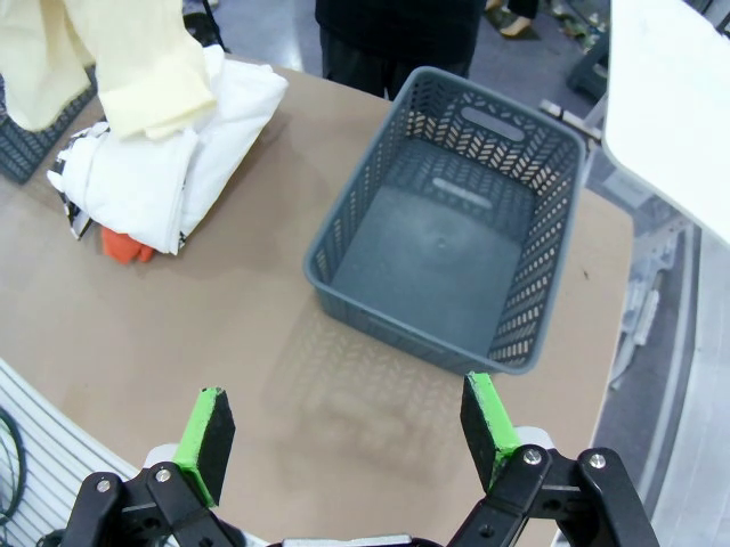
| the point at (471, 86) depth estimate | 44.1 centimeters |
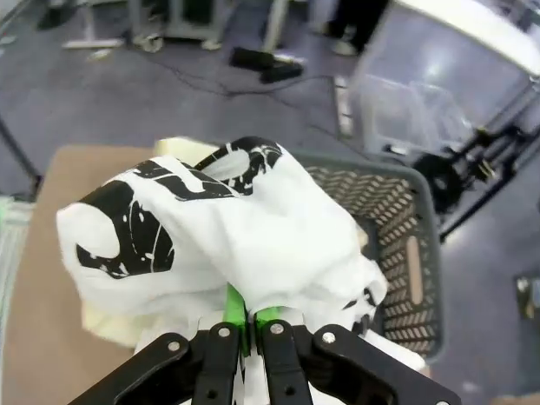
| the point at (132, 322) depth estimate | 21.8 centimeters |
